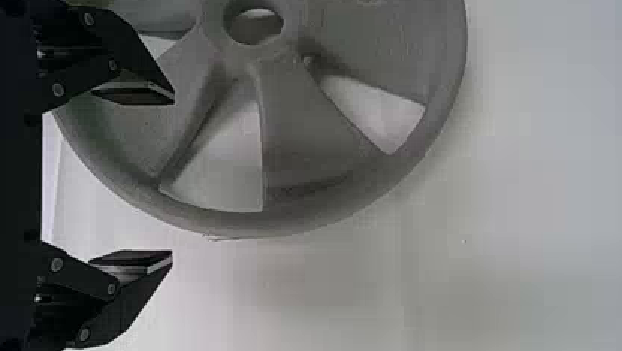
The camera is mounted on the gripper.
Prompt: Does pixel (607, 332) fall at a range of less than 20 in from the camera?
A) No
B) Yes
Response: B) Yes

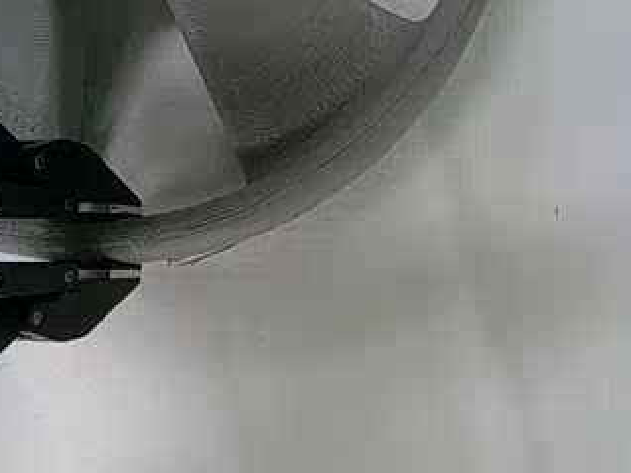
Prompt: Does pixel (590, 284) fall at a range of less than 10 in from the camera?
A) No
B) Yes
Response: B) Yes

